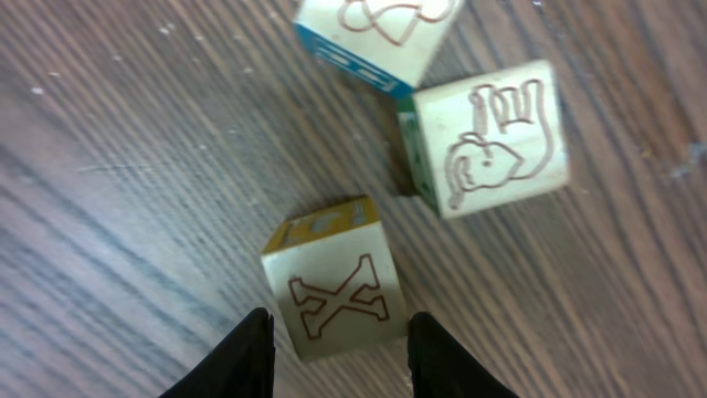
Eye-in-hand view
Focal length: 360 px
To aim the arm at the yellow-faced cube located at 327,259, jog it 0.5 cm left and 2.1 cm up.
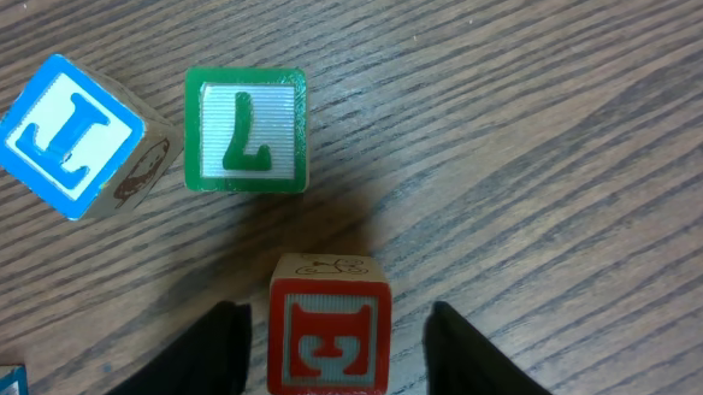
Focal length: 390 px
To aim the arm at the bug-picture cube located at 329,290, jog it 0.2 cm right and 0.8 cm up.
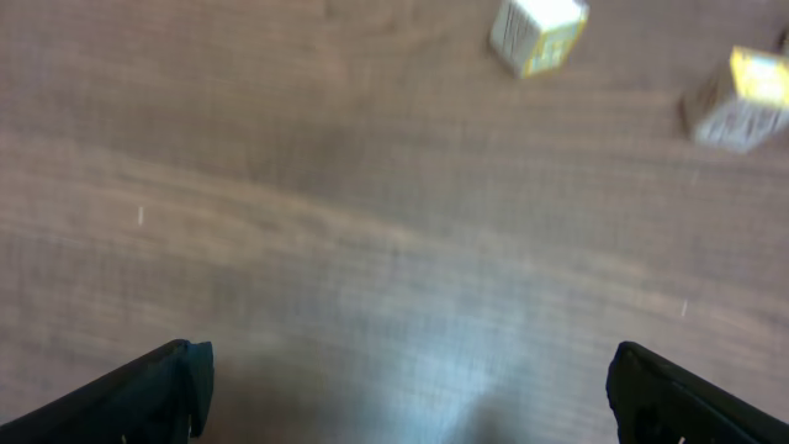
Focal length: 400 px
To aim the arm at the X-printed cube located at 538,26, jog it 6.8 cm right and 7.3 cm up.
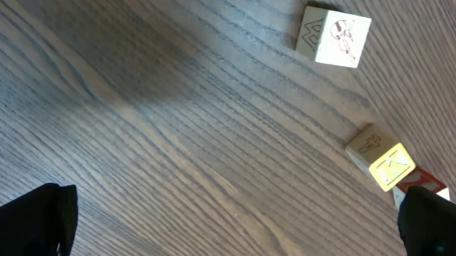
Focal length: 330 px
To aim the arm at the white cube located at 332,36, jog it 6.2 cm right and 1.7 cm up.
